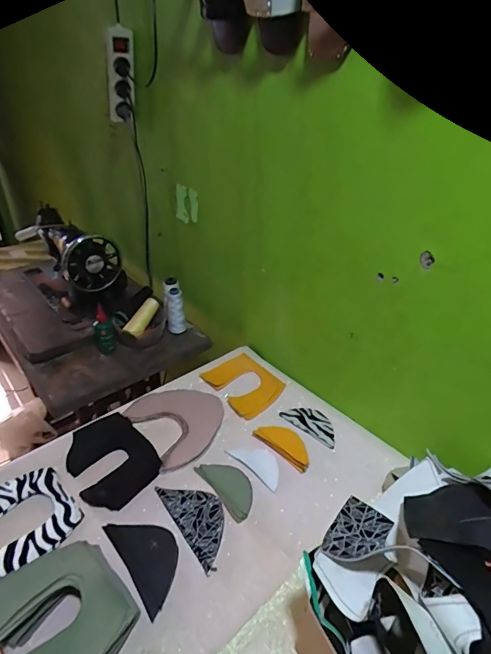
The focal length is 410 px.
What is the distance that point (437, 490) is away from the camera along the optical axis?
461 millimetres

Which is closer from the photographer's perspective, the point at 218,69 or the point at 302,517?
the point at 302,517

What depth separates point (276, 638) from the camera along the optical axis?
18.73 inches

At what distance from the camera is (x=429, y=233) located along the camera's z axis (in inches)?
21.21

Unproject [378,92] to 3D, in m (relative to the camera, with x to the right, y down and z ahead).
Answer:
(0.165, -0.290, 0.517)

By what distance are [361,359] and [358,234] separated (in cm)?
21.1

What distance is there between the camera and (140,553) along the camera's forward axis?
0.550m

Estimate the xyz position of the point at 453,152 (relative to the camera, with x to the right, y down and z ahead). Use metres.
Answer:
(0.241, -0.203, 0.488)

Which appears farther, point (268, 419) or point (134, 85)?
point (134, 85)

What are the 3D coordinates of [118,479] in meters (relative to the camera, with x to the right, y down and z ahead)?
(-0.204, 0.244, 0.644)

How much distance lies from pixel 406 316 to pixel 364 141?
9.90 inches

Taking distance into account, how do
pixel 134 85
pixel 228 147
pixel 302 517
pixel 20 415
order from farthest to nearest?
pixel 20 415
pixel 134 85
pixel 228 147
pixel 302 517

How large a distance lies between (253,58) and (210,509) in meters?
0.691

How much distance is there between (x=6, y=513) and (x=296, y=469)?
449mm

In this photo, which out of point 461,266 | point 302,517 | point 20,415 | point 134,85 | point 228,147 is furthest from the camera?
point 20,415

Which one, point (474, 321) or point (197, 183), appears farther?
point (197, 183)

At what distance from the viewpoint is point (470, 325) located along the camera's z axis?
54.3 cm

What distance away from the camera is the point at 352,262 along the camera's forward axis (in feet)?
2.138

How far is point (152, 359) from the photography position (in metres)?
0.938

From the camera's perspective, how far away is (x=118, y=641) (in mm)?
450

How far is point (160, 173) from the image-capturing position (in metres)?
0.964

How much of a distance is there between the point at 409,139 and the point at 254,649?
0.637m

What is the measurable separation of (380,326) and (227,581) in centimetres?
42.4
